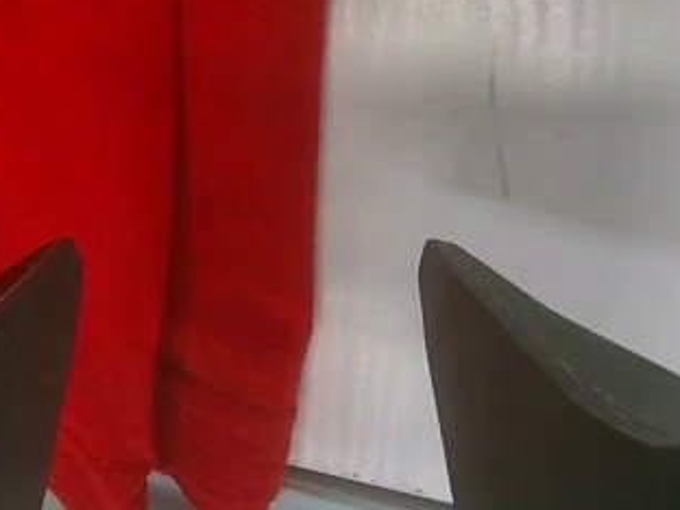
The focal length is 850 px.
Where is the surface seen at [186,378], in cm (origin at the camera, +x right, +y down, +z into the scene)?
(-3.5, 2.7, 19.1)

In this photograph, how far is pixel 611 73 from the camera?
15.2 cm

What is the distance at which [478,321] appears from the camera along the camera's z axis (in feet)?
0.377

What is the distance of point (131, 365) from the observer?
193mm

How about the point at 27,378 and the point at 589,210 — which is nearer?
the point at 27,378

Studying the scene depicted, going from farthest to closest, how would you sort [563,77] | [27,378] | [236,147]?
[236,147] > [563,77] > [27,378]

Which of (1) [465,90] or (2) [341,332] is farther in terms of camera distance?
(2) [341,332]

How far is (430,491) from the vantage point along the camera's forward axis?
0.626 ft

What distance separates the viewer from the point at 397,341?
0.181 meters

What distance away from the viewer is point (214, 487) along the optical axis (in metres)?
0.194

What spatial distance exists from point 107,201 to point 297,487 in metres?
0.080

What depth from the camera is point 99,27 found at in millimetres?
177

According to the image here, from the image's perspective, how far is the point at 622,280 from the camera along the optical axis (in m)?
0.162

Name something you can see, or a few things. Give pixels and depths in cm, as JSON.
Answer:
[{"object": "hem", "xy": [232, 450], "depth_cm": 19.1}]

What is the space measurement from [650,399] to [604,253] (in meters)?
0.082

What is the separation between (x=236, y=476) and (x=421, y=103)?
9.2 cm

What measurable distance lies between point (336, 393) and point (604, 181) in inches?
2.87

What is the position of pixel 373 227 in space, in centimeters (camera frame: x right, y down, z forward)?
(0.7, -0.6, 17.5)
